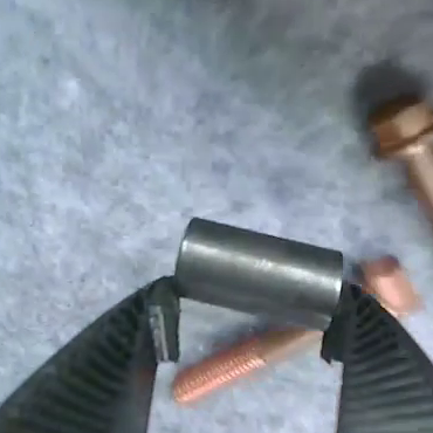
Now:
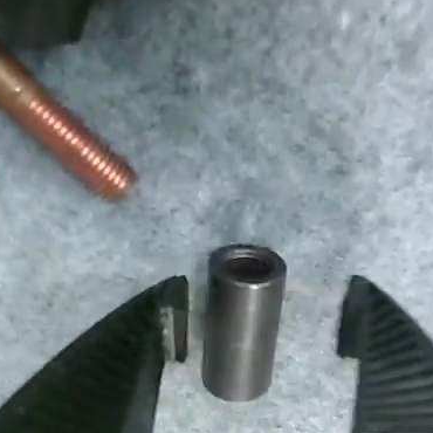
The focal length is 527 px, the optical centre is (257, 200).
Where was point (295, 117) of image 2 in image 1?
out of view
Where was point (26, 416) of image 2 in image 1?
on the gripper
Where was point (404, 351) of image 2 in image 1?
on the gripper
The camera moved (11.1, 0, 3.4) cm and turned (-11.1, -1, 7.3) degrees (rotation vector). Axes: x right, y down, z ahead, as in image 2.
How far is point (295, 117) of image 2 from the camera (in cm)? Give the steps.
Same point in image 1: out of view, so can't triangulate
Depth ~ 11.2 cm
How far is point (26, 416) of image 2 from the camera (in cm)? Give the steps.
Same point in image 1: it moves with the camera, so can't triangulate
Depth ~ 8.2 cm
